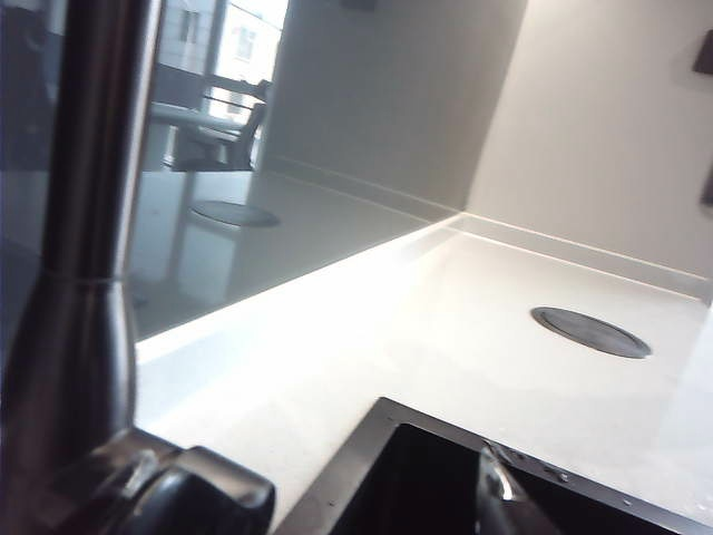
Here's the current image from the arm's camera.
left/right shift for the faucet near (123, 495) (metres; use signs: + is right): -0.031
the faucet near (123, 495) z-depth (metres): 0.084
